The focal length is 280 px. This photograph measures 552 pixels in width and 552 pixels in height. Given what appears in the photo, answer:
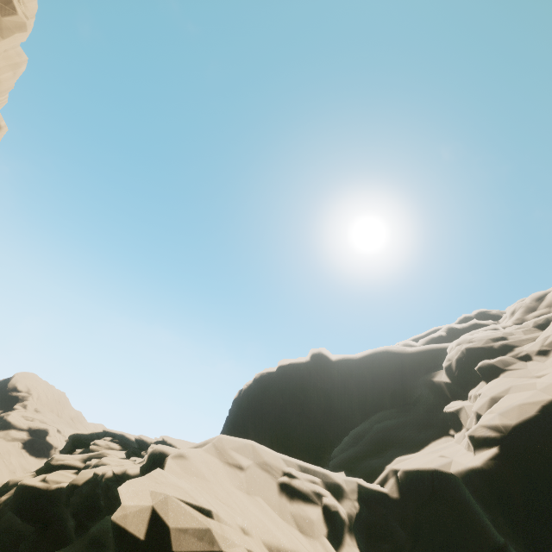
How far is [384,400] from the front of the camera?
79.6 ft

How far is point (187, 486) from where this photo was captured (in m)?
5.39

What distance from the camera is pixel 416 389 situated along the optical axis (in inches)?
923

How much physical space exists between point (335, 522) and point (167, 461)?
672 cm

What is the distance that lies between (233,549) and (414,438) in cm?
1424

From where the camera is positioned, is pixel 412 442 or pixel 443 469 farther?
pixel 412 442

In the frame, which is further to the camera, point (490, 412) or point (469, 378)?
point (469, 378)

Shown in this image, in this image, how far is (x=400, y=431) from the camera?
17.2m

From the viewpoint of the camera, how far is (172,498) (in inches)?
183

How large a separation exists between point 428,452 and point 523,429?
4.58 meters

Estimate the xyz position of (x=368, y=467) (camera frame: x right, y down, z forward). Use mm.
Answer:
(4795, 9880, 14273)

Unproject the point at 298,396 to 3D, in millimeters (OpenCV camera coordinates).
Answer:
(2434, 12812, 29391)

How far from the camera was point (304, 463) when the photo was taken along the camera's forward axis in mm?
10820

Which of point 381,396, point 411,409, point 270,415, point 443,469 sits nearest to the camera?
point 443,469

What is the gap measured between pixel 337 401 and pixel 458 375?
42.2 ft

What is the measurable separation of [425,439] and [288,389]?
17.4 meters

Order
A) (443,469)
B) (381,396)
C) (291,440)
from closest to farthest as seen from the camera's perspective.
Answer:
(443,469) → (381,396) → (291,440)

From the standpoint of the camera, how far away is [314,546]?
7.80 metres

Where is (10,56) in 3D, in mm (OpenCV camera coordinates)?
(-23153, -19162, 24094)

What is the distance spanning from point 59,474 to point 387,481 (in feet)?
48.5

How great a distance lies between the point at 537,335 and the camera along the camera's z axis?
17.8 meters

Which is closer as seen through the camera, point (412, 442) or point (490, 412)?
point (490, 412)

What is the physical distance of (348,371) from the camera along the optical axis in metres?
28.5
